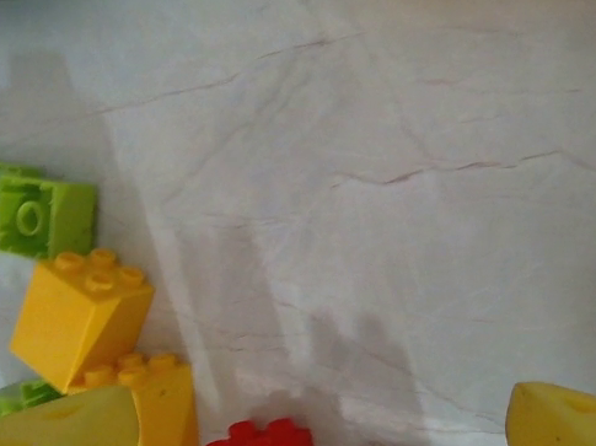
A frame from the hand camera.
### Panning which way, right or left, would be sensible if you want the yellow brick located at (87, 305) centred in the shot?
Left

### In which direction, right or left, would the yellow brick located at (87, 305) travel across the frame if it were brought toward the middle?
Right

